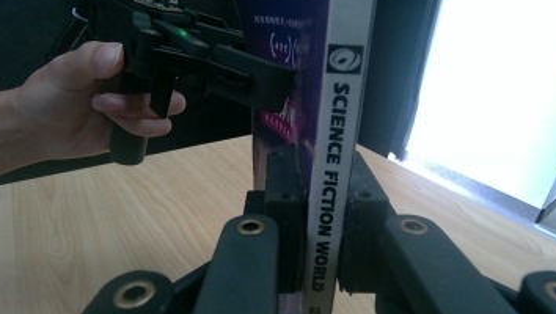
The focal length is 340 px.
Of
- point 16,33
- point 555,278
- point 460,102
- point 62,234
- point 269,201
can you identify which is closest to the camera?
point 555,278

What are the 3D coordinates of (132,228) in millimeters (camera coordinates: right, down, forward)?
(-168, 83, 396)

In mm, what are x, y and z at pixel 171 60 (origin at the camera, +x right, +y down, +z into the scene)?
(-50, -46, 162)

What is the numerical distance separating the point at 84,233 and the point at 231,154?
26.2 cm

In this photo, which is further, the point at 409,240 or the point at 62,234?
the point at 62,234

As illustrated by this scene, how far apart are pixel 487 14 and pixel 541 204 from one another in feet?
3.100

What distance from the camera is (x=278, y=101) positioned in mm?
164

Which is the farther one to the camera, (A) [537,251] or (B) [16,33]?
(B) [16,33]

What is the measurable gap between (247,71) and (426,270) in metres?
0.129

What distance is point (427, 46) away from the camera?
72.93 inches

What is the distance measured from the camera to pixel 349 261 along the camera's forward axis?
78mm

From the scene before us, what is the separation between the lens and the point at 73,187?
46.1 cm

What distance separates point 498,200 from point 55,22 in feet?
6.554

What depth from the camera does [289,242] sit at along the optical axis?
0.259 ft

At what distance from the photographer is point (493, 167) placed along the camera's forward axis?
67.81 inches

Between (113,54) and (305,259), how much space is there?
6.16 inches

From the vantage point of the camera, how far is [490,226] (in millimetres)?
446

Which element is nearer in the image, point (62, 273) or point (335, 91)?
point (335, 91)

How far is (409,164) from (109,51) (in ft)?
6.720

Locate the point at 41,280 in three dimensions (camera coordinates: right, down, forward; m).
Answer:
(-0.221, 0.115, 0.320)

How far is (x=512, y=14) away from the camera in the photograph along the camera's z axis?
1.540 meters

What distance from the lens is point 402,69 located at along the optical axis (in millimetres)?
1441

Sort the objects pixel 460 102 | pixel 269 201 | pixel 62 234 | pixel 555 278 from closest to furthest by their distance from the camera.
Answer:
1. pixel 555 278
2. pixel 269 201
3. pixel 62 234
4. pixel 460 102
